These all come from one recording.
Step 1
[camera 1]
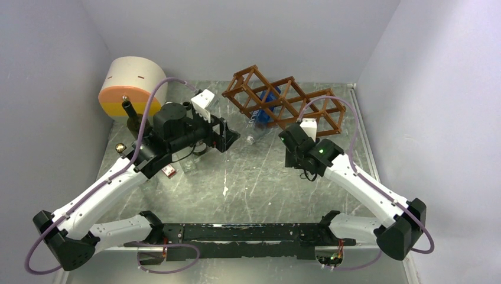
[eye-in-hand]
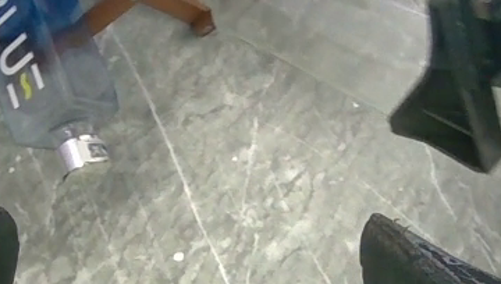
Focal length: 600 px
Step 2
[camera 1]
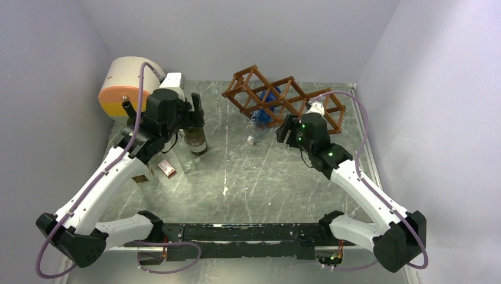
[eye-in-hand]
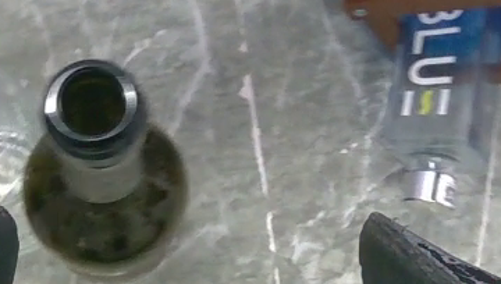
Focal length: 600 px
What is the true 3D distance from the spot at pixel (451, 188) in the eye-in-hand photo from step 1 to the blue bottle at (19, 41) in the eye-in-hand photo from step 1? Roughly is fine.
Somewhere around 39 cm.
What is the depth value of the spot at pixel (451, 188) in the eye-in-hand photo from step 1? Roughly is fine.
About 56 cm.
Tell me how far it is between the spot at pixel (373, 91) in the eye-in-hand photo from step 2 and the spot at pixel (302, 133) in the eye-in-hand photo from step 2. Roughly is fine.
7 cm or so.
